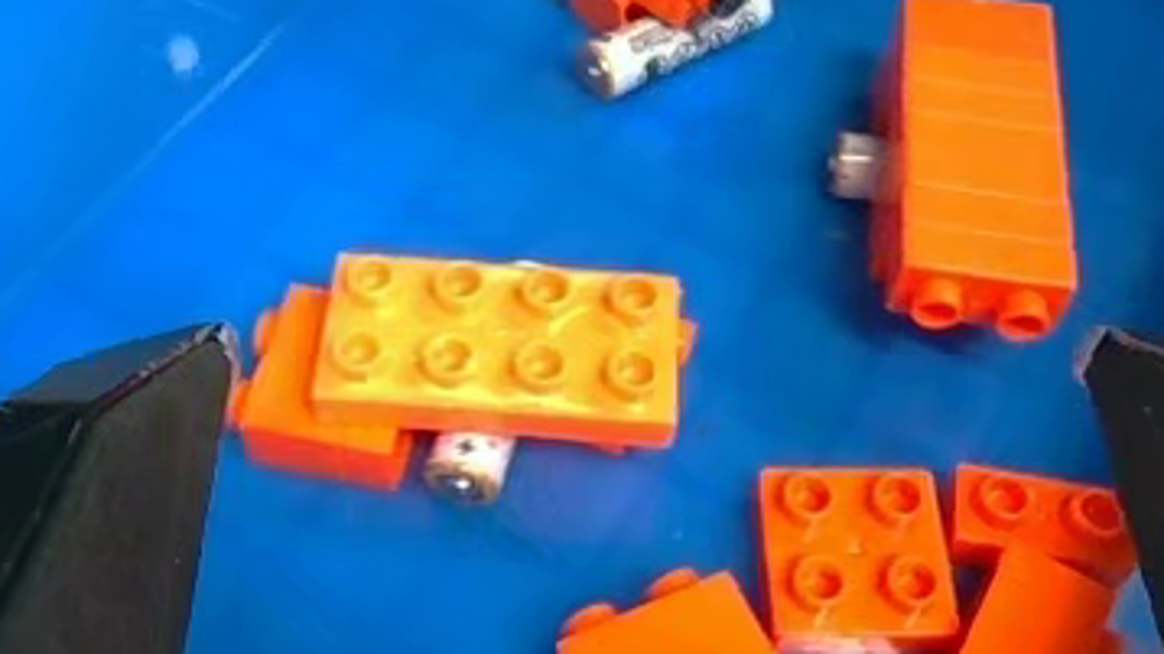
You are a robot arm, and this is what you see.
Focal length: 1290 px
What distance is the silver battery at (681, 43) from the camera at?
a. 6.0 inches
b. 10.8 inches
b.
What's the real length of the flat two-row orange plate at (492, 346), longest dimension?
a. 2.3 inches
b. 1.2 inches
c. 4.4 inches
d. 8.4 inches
a.
